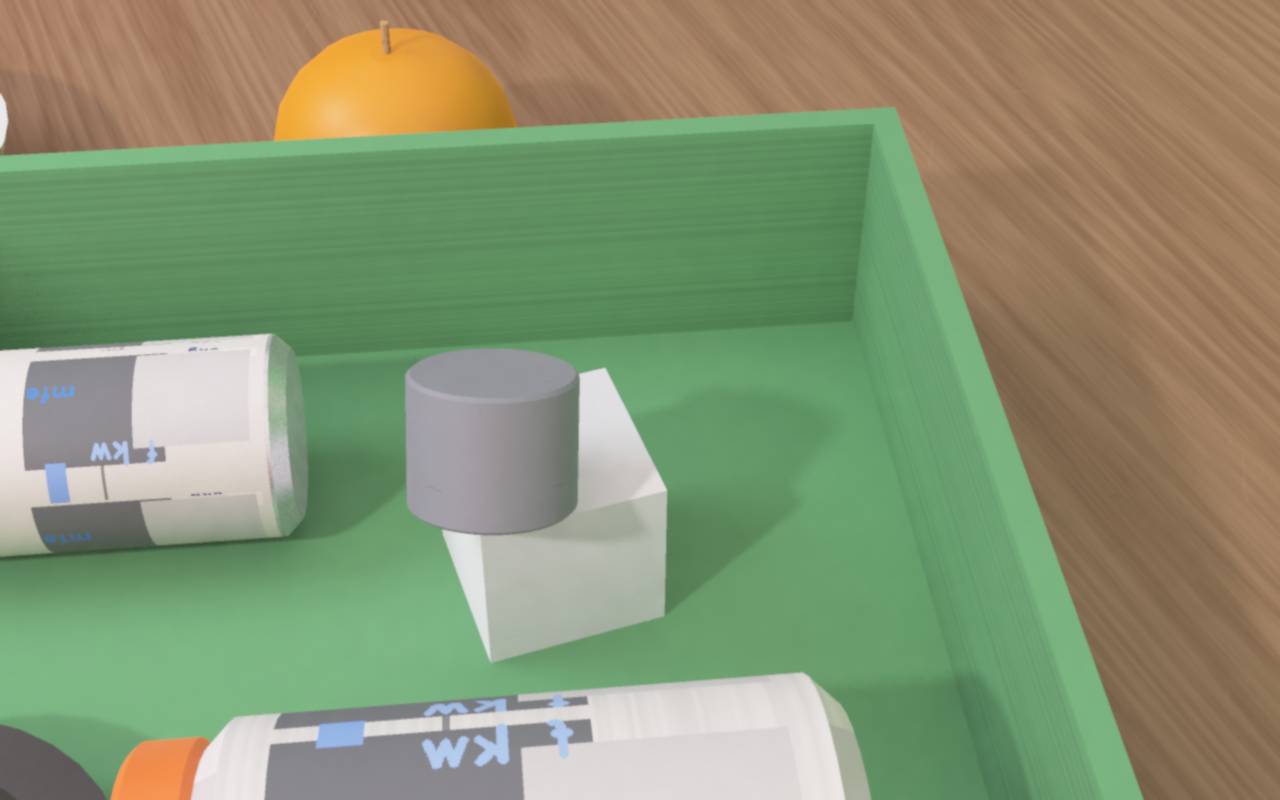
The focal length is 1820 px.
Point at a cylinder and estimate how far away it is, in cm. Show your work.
Pixel: (492, 440)
Edges: (406, 442), (578, 442)
Size in the image = 578 − 406 = 172 px
Real size ≈ 3.8 cm
Distance from the camera = focal length × real size ÷ size in the image = 1820 × 3.8 ÷ 172 = 40.2 cm
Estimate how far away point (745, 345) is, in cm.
54.5
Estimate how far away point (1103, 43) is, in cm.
67.4
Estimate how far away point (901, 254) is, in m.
0.481
